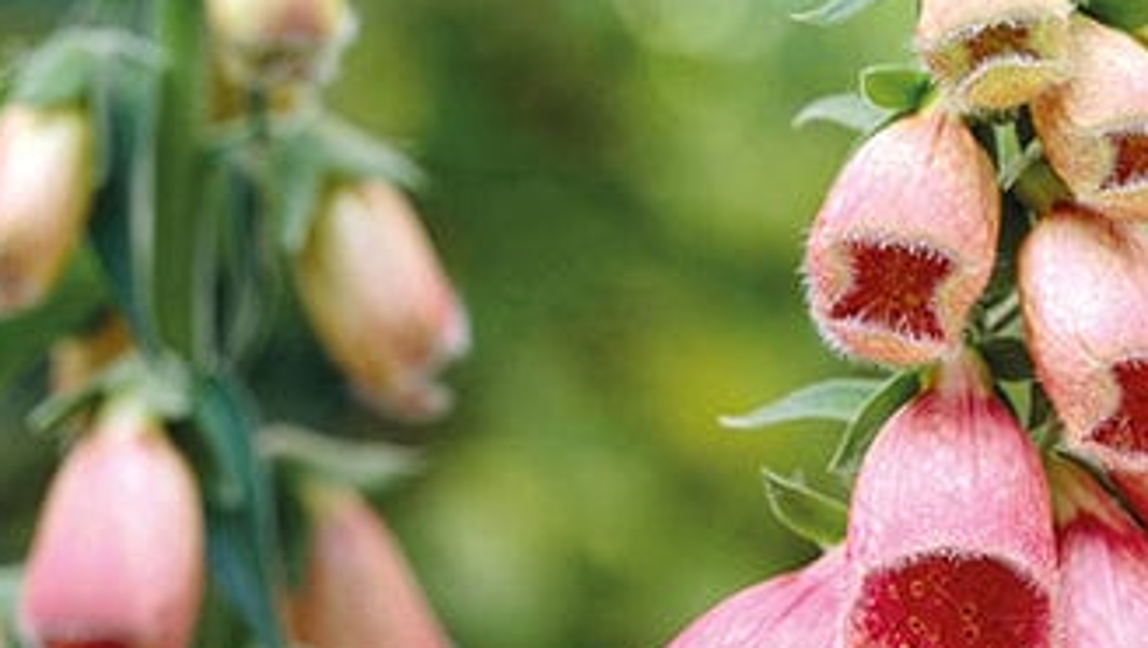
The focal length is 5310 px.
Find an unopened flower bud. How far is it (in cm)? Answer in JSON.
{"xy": [379, 299], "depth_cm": 63.7}
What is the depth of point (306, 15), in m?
0.614
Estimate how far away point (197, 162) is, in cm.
64.0
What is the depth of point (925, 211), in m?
0.478
